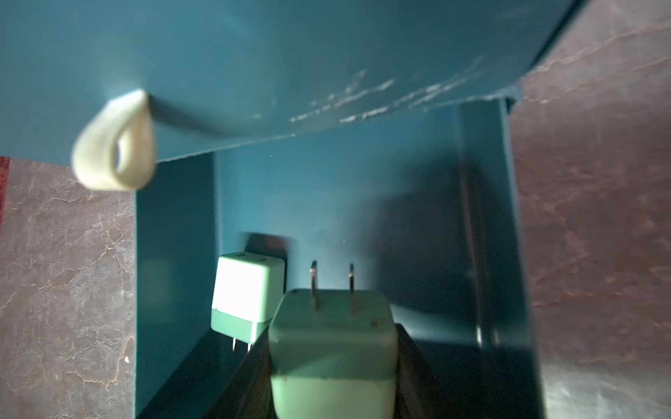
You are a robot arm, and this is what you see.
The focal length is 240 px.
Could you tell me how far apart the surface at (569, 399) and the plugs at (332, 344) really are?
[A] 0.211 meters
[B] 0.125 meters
[B] 0.125 meters
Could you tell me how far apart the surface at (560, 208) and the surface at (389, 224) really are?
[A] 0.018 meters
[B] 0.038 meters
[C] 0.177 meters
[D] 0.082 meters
[D] 0.082 meters
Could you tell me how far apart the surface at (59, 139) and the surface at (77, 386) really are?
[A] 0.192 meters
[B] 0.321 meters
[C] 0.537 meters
[B] 0.321 meters
